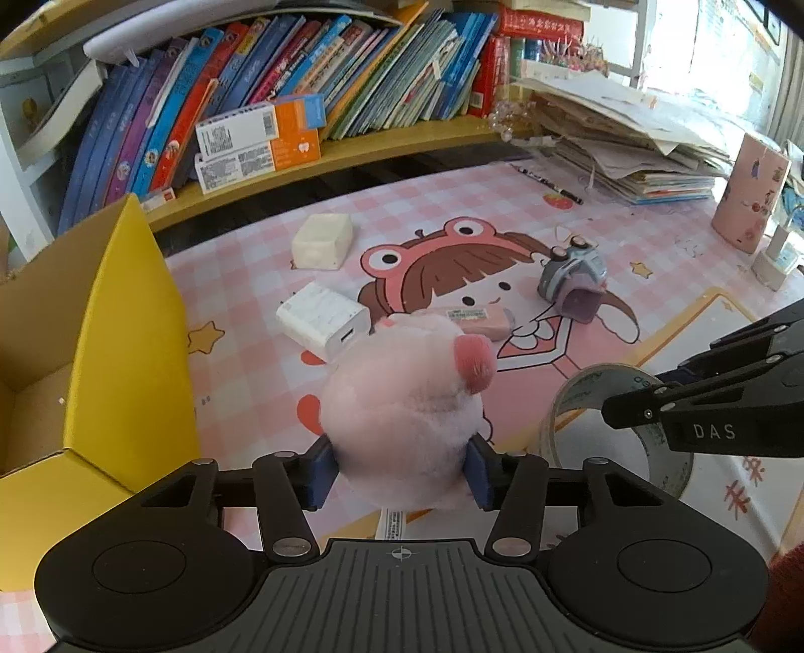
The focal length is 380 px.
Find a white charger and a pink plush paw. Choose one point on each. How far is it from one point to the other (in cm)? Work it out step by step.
White charger: at (324, 319), depth ≈ 23.8 cm
Pink plush paw: at (402, 402), depth ≈ 12.2 cm
Difference in the image plane ≈ 6.2 cm
Depth difference = 23.8 - 12.2 = 11.6 cm
Distance = sqrt(difference in the image plane^2 + depth difference^2) = sqrt(6.2^2 + 11.6^2) = 13.2 cm
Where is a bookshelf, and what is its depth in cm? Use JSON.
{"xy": [385, 144], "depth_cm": 42.5}
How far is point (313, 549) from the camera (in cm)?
6.0
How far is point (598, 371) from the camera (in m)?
0.166
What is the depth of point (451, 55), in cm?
41.2
